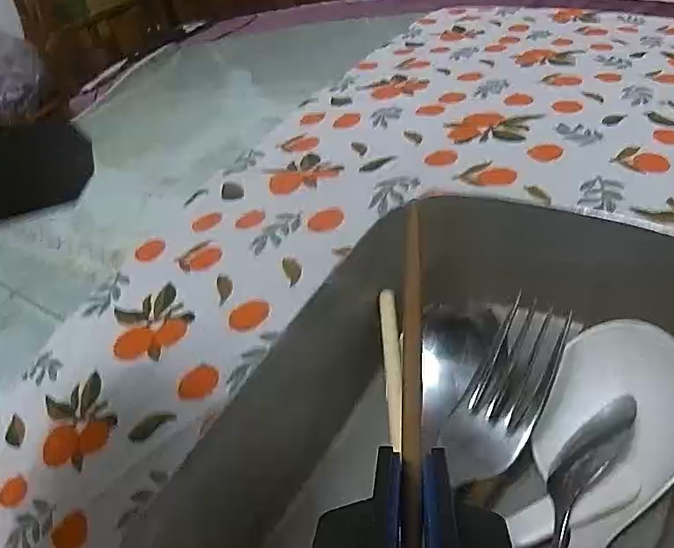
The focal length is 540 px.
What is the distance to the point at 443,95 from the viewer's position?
39.3cm

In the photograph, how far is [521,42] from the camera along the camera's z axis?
0.452 meters

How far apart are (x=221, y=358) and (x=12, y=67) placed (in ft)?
5.924

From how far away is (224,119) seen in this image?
502mm

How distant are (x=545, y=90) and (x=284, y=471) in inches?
12.77

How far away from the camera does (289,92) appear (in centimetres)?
50.1

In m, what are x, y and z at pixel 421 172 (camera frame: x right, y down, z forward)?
(0.049, -0.061, 0.312)

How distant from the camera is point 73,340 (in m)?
0.291

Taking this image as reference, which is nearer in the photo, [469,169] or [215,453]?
[215,453]

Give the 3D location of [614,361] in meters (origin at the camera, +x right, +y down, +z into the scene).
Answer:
(0.084, 0.026, 0.147)

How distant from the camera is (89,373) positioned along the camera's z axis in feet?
0.869

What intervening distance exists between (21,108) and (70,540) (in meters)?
1.760

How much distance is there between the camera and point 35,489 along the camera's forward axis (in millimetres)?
215

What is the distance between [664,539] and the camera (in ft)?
0.384

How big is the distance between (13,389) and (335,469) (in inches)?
8.77

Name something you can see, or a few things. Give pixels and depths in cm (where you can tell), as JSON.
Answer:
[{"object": "stainless steel tray", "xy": [275, 409], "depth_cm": 16.1}, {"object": "dark brown chopstick", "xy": [412, 304]}, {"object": "white ceramic soup spoon", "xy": [634, 391], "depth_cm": 14.0}, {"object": "large metal spoon", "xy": [445, 356], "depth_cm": 16.5}, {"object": "metal fork", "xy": [516, 356]}, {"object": "smaller metal spoon", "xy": [590, 444], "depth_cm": 14.1}]

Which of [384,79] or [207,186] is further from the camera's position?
[384,79]

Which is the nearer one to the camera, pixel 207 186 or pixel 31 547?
pixel 31 547
